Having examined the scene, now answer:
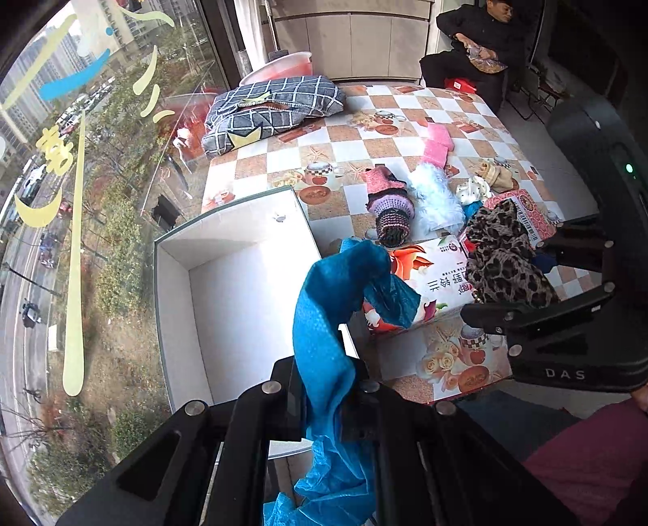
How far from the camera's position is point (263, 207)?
316mm

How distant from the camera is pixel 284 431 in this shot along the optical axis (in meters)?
0.066

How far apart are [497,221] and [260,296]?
29.9cm

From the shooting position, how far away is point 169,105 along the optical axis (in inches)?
18.14

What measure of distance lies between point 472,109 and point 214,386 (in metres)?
0.883

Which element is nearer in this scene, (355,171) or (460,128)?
(355,171)

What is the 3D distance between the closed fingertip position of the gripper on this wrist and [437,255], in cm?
21.6

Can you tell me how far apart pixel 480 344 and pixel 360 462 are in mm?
303

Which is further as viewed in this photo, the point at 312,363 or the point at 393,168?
the point at 393,168

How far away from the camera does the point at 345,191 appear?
1.322ft

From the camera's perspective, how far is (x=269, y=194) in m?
0.296

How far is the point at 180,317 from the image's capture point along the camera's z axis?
11.68 inches

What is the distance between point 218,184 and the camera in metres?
0.437

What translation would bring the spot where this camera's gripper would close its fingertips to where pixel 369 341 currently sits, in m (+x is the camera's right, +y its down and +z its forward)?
(0.067, 0.050, 0.180)

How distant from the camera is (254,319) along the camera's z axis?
33.3 cm

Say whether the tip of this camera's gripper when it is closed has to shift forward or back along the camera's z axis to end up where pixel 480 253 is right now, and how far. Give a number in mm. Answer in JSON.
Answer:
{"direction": "forward", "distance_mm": 25}

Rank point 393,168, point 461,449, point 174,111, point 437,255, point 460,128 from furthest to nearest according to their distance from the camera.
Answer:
point 174,111 → point 460,128 → point 393,168 → point 437,255 → point 461,449

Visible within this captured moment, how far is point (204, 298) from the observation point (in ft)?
1.148

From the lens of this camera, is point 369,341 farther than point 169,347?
Yes

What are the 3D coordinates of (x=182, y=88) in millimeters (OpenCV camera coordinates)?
(-412, -574, 512)

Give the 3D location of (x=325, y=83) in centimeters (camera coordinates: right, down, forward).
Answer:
(1.8, -43.7, 44.0)

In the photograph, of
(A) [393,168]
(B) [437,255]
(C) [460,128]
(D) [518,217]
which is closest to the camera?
(D) [518,217]

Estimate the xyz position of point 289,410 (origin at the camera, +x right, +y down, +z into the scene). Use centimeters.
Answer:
(-0.9, 4.3, 7.1)

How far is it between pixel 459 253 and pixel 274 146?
406 mm

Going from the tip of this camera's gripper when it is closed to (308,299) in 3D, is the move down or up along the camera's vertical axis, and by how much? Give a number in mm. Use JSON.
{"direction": "up", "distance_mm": 28}

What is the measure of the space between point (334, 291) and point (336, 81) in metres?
1.996

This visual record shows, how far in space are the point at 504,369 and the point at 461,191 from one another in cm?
28.6
